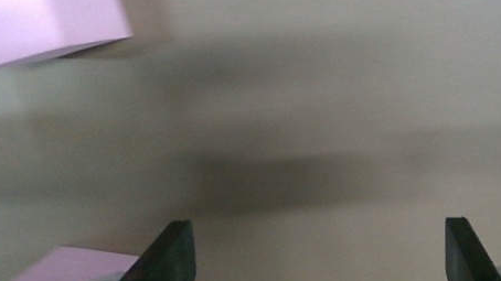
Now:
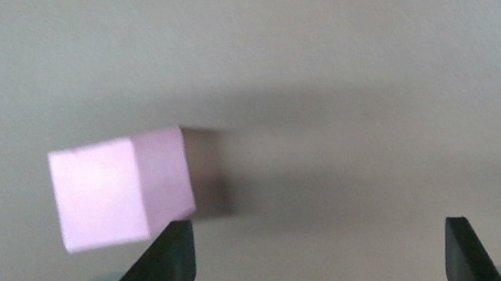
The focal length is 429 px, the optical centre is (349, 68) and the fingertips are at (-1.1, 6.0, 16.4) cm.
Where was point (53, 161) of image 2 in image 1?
out of view
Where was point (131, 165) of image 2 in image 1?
out of view
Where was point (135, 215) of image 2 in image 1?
[41, 25]
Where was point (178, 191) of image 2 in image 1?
[101, 11]
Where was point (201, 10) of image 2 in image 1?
out of view
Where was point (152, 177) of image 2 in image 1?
out of view
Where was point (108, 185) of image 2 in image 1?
out of view
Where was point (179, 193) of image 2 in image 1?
[103, 14]
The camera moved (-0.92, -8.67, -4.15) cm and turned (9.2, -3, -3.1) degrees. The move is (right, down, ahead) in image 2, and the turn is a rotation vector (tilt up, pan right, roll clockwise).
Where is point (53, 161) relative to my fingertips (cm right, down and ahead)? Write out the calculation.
In image 1: out of view, so can't triangulate
Depth ≈ 27.0 cm
Right of the camera ≈ -18.9 cm
Down from the camera ≈ 5.9 cm
Offset = (right, down, depth) - fingertips = (-18.9, 5.9, 27.0) - (-1.1, 6.0, 16.4) = (-17.8, -0.1, 10.6) cm
Between the fingers? no
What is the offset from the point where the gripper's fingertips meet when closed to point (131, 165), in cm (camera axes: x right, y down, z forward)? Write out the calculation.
In image 1: out of view, so can't triangulate
Depth ≈ 26.3 cm
Right of the camera = (x - centre x) * depth / focal length = (131 - 349) * 26.3 / 429 = -13.4 cm
Down from the camera = (y - centre y) * depth / focal length = (165 - 68) * 26.3 / 429 = 5.9 cm
Offset = (right, down, depth) - fingertips = (-13.4, 5.9, 26.3) - (-1.1, 6.0, 16.4) = (-12.3, -0.1, 9.9) cm
Between the fingers? no
